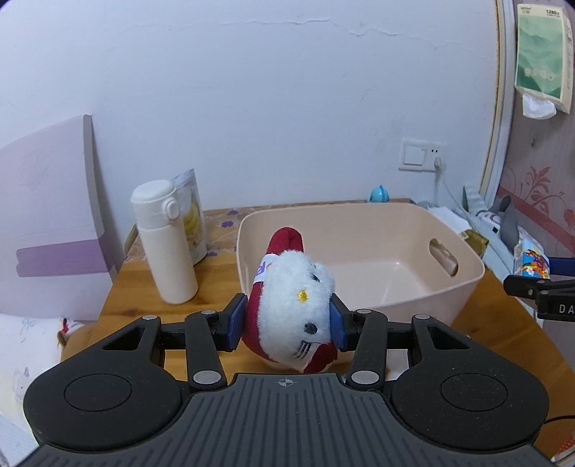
Estimate the distance that separates point (97, 353) and point (210, 292). Answer in meters. Digits only.
0.355
Estimate the distance that separates point (392, 101) and point (332, 340). Answer in meters. Digits only.
0.659
Estimate the distance that separates point (360, 183) and point (153, 323). Answer in meters. Digits only.
0.674
Which of these is closer to the viewer: point (360, 183) or point (332, 340)?
point (332, 340)
So how far away from us is point (153, 323) in this picture (meters)? Digits only.
0.088
For point (97, 353) and point (152, 223), which is farther from the camera?
point (152, 223)
